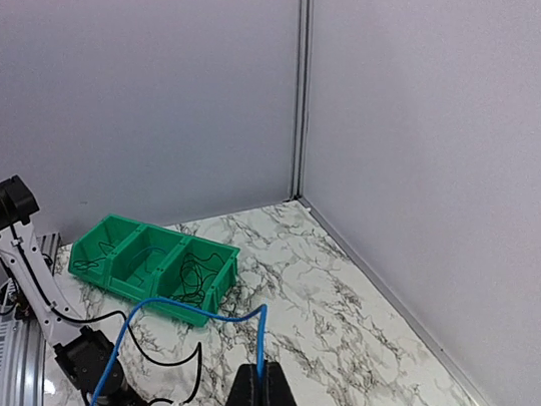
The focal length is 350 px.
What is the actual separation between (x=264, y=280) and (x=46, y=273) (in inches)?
18.32

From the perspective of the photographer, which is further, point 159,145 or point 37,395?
point 159,145

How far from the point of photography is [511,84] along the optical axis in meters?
0.382

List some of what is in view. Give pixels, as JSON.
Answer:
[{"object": "blue cable", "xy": [215, 317]}]

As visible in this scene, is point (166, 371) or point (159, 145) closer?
point (166, 371)

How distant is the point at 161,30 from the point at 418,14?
0.567 metres

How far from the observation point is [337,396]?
0.506m

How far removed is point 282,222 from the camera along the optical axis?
94.2 cm

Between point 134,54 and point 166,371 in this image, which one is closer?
point 166,371

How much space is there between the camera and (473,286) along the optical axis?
0.506m

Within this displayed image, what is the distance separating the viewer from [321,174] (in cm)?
95.2

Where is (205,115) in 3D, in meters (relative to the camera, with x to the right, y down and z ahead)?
(-0.169, -0.229, 0.878)

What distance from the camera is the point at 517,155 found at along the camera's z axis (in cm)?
39.9

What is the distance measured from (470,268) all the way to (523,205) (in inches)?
6.06

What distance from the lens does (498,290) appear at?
45.5 cm

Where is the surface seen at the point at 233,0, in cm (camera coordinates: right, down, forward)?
(-8.7, -50.2, 75.5)

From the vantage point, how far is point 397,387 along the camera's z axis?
51.4 centimetres

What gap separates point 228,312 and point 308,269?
0.216m
